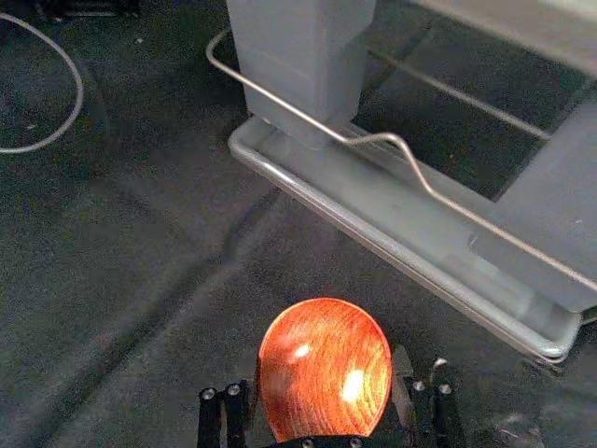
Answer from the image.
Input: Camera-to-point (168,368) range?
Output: 8.1 in.
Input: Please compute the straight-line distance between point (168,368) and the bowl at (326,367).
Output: 3.5 in.
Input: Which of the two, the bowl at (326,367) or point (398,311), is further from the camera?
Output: Point (398,311).
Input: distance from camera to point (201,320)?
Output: 8.6 in.
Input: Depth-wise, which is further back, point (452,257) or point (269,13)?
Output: Point (452,257).
